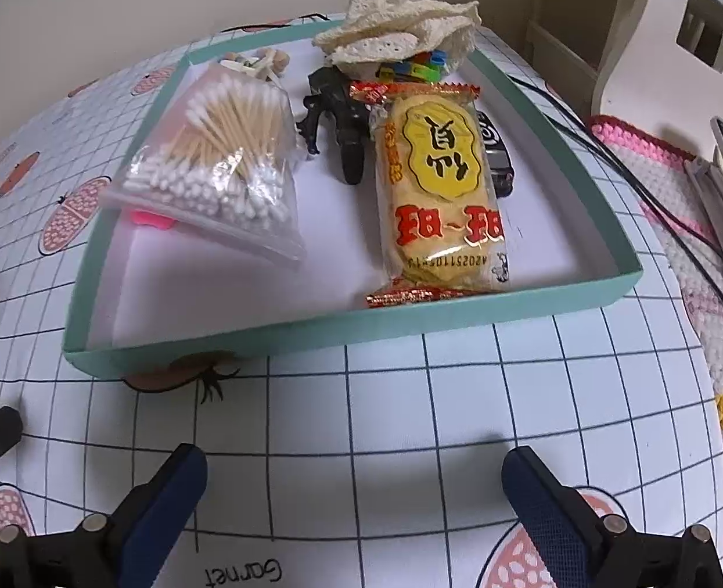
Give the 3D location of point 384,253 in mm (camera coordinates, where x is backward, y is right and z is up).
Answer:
(-135, 9, 16)

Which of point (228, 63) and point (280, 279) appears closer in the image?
point (280, 279)

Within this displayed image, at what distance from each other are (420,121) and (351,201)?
52 mm

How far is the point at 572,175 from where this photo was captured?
0.494ft

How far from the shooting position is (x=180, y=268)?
0.489 ft

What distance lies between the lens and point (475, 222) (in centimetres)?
12.3

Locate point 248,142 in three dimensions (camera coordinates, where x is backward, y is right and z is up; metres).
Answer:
(-0.133, -0.045, 0.063)

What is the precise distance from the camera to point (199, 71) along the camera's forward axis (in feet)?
0.84

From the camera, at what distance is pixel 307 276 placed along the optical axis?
5.66 inches

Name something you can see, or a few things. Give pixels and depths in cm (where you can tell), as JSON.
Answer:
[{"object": "white cut-out panel", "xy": [711, 32]}, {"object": "cream crochet cloth", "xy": [398, 26]}, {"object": "yellow snack packet", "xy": [441, 194], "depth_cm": 12.3}, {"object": "shallow teal tray", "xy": [287, 334], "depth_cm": 10.8}, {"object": "pink-and-white crochet mat", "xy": [694, 212]}]

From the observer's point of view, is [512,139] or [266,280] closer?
[266,280]

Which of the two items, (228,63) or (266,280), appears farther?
(228,63)

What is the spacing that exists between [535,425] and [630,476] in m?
0.05

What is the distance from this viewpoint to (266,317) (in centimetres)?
13.5

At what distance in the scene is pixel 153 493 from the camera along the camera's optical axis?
0.07 metres

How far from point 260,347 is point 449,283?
0.07 meters

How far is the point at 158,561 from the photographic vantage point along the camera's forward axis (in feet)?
0.19

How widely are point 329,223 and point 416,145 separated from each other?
0.05 meters
